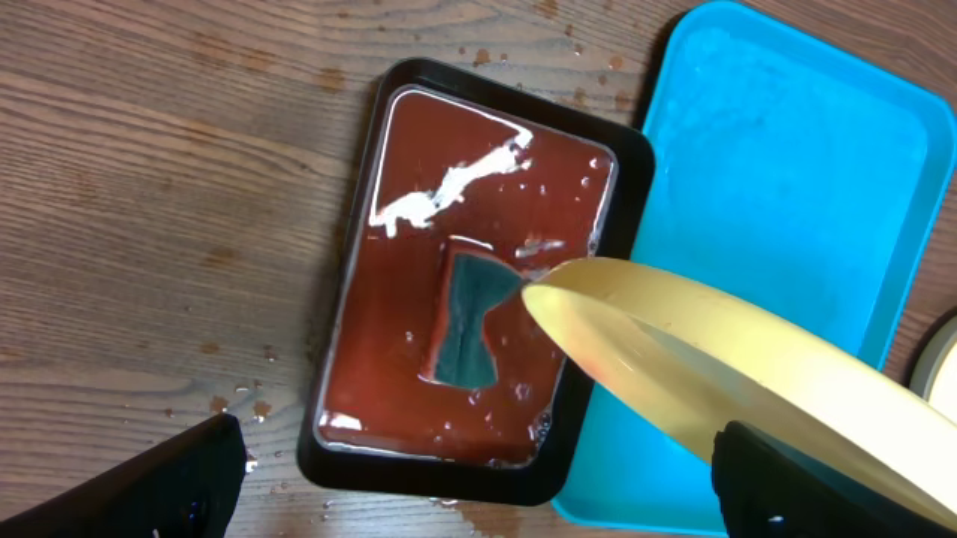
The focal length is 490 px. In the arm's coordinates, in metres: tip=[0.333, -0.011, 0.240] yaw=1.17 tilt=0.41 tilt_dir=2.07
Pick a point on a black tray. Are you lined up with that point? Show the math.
Black tray: at (524, 486)
Where the gripper would land: (386, 270)
Offset right in the picture ≈ 0.098 m
Offset up in the picture ≈ -0.166 m
Picture right, in the arm's axes = (cos(yaw), sin(yaw)) = (cos(1.17), sin(1.17)) = (0.390, 0.921)
Picture up, in the arm's axes = (-sin(yaw), cos(yaw)) = (-0.921, 0.390)
Move = offset right × picture right + offset up × picture up = 0.098 × (0.390, 0.921) + (-0.166) × (-0.921, 0.390) = (0.191, 0.026) m
New position = tip + move = (0.333, -0.011) + (0.191, 0.026) = (0.524, 0.015) m
Length of the move = √(0.191² + 0.026²) = 0.193 m
Lined up (within 0.02 m)? 0.193 ≥ 0.02, so no
